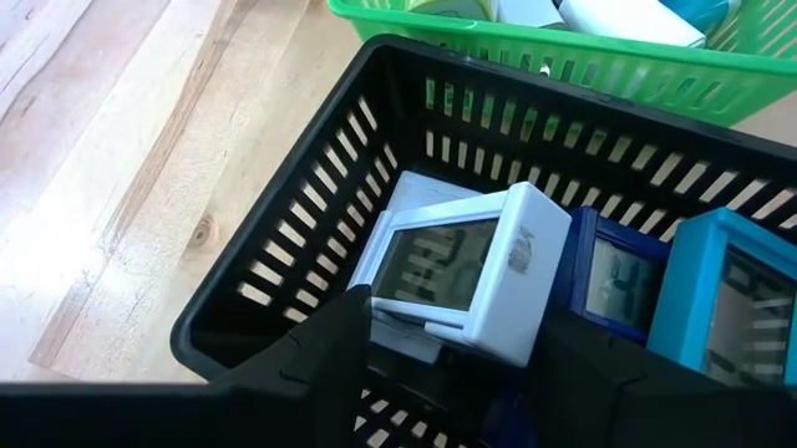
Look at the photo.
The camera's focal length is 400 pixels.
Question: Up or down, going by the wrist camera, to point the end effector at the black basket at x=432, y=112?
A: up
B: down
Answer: A

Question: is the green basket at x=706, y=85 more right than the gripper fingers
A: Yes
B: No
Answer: A

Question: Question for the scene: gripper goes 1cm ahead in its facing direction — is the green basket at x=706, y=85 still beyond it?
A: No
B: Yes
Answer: B

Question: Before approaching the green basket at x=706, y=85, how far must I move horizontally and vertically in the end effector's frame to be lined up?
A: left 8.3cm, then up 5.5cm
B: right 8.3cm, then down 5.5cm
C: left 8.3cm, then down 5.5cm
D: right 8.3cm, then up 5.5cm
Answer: D

